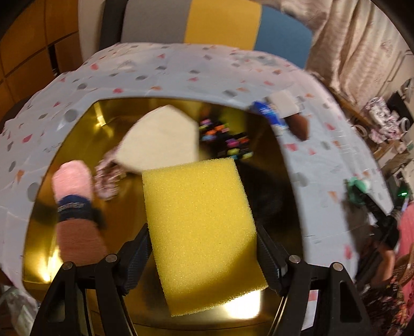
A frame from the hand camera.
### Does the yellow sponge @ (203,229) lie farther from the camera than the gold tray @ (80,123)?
Nope

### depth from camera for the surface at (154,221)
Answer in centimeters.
Approximately 9.2 centimeters

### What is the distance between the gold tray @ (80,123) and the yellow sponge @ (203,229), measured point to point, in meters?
Approximately 0.218 meters

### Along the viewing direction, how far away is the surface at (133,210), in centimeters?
Approximately 16.7 centimeters

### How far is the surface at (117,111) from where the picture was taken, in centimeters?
Approximately 22.3 centimeters

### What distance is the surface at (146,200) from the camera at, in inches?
Approximately 3.8 inches

